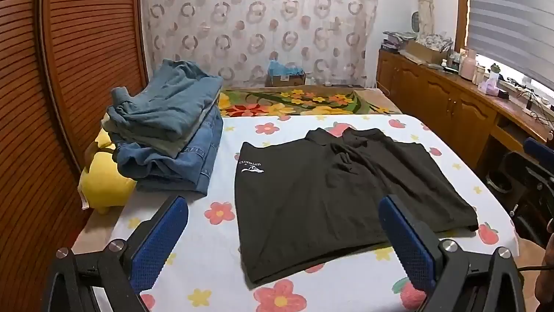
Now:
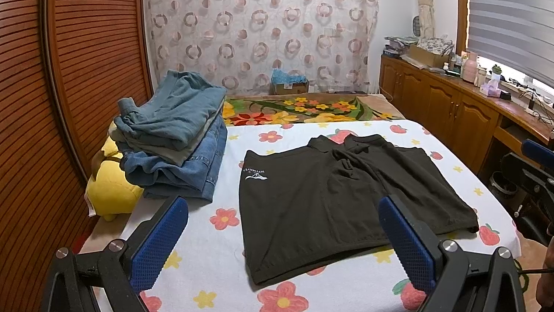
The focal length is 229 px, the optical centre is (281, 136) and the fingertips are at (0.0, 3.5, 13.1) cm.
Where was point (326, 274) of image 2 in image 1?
[324, 272]
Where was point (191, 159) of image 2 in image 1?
[186, 151]
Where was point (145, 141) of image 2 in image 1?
[138, 131]
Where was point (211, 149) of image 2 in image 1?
[206, 141]
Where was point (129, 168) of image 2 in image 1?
[121, 160]
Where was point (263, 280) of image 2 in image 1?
[260, 278]
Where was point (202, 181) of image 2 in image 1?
[197, 173]
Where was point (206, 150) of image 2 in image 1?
[201, 142]
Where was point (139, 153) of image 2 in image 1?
[132, 144]
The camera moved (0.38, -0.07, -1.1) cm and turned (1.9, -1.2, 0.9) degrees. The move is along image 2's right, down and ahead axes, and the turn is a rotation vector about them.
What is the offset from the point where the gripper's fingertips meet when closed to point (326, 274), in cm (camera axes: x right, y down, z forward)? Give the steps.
In image 1: (324, 272)
Lens distortion: too large to triangulate
Depth ≈ 22.1 cm
Right of the camera ≈ 5.0 cm
Down from the camera ≈ 15.5 cm
Offset = (right, down, depth) - fingertips = (5.0, 15.5, 22.1) - (0.0, 3.5, 13.1) = (5.0, 12.0, 9.0) cm
Between the fingers? no
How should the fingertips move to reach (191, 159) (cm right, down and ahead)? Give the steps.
In image 1: (186, 151)
Lens distortion: small
Corrected for the turn = (186, 151) rotated by (-1.9, 1.2, -0.9) degrees = (192, 160)
Disparity in x = 192 - 191 = 1 px, too small to triangulate
Depth ≈ 31.2 cm
Right of the camera ≈ -13.0 cm
Down from the camera ≈ 3.3 cm
Offset = (right, down, depth) - fingertips = (-13.0, 3.3, 31.2) - (0.0, 3.5, 13.1) = (-13.0, -0.2, 18.1) cm
Between the fingers? no
